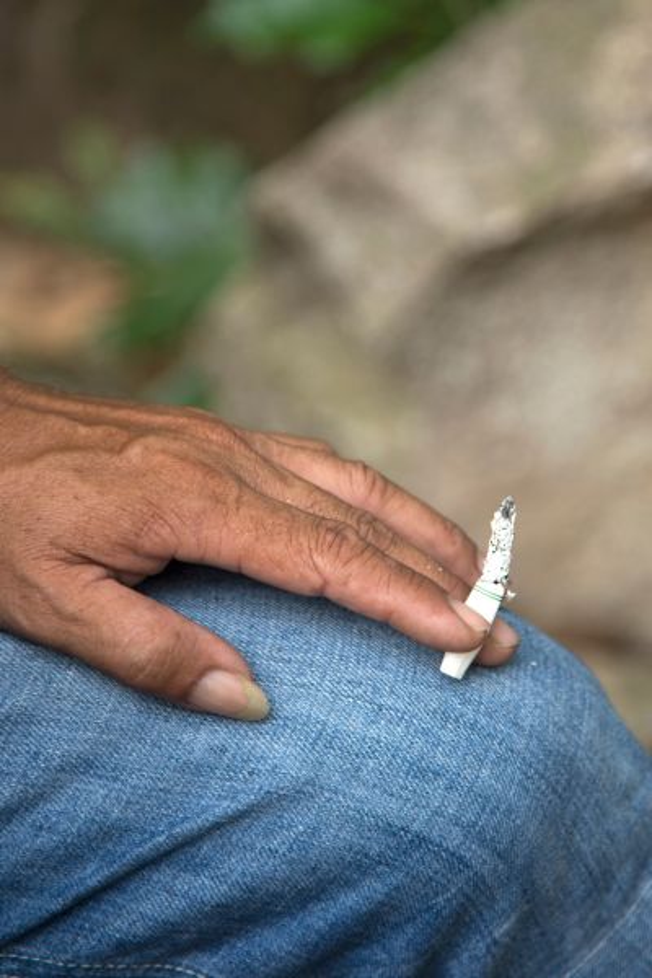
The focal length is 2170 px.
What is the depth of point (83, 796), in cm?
51.7
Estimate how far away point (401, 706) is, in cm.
52.8
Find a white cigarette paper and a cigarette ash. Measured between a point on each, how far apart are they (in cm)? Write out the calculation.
White cigarette paper: pixel (488, 584), depth ~ 54.1 cm
Cigarette ash: pixel (501, 543), depth ~ 53.8 cm
Offset across the image ~ 1.1 cm
Depth offset = 54.1 - 53.8 = 0.3 cm
Straight-line distance = sqrt(offset across the image**2 + depth offset**2) = sqrt(1.1**2 + 0.3**2) = 1.1 cm
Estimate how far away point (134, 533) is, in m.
0.53
